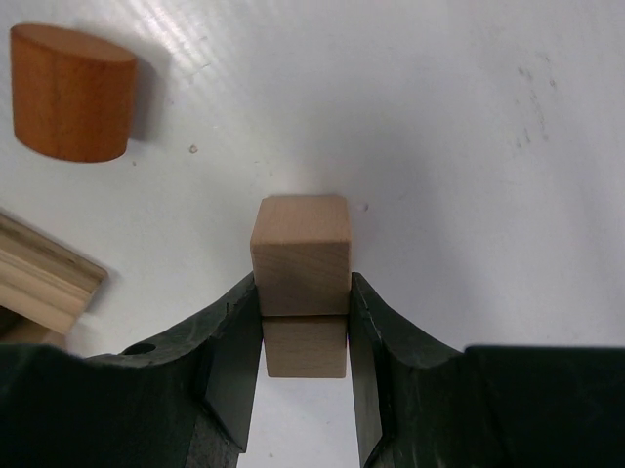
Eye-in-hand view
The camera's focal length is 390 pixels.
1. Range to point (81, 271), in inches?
6.0 inches
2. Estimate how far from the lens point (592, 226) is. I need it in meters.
0.143 meters
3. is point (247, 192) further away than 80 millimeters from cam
Yes
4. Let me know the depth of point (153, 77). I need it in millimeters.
120 millimeters
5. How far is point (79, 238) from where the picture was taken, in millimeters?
151 millimeters
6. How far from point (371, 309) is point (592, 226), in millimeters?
100 millimeters
